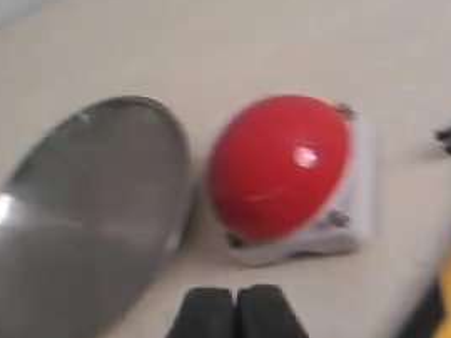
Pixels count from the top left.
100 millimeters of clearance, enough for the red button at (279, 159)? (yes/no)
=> yes
